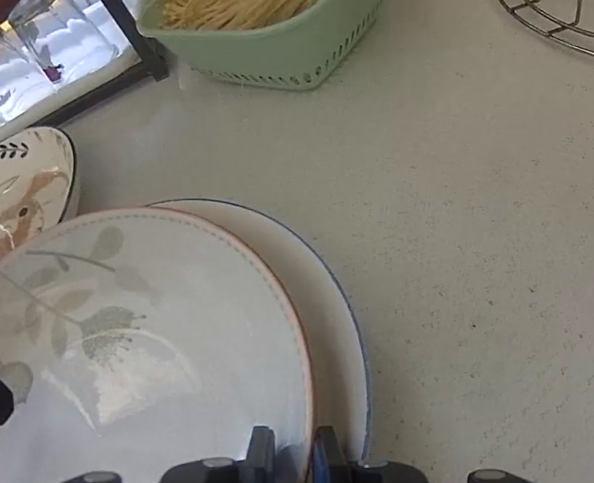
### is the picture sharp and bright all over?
no, it's a bit soft and the light is fairly dull, with a bright patch at the top left.

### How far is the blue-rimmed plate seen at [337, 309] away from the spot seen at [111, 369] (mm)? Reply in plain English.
97mm or so.

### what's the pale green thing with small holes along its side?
a plastic basket

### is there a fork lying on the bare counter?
no, there isn't

